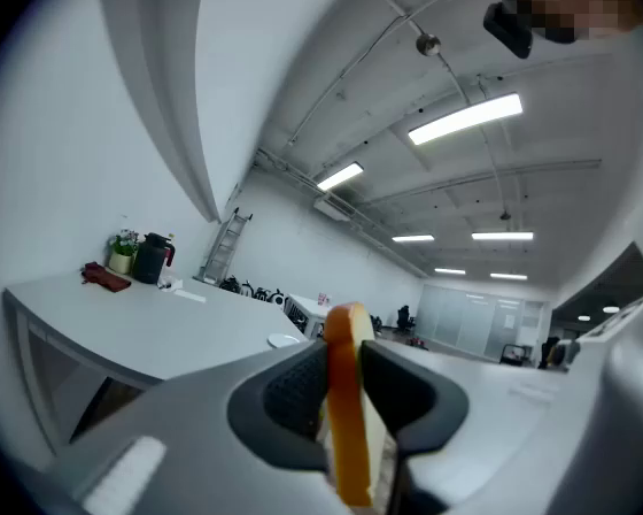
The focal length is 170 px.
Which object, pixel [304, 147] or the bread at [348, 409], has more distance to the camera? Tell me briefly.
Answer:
pixel [304, 147]
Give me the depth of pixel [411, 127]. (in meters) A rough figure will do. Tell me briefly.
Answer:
Depth: 1.8 m.
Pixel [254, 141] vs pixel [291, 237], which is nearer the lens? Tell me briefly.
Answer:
Pixel [254, 141], it seems.
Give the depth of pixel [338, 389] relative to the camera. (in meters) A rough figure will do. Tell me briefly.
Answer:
About 0.1 m.
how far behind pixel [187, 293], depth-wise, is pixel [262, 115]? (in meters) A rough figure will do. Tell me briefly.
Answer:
Depth difference is 0.9 m.
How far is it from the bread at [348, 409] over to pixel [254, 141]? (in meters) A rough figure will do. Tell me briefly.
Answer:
Somewhere around 3.0 m.
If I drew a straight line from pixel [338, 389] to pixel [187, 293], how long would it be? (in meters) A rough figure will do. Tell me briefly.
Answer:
Estimated: 1.0 m.
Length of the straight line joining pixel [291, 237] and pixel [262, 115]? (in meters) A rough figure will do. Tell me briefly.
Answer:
Roughly 2.8 m in a straight line.
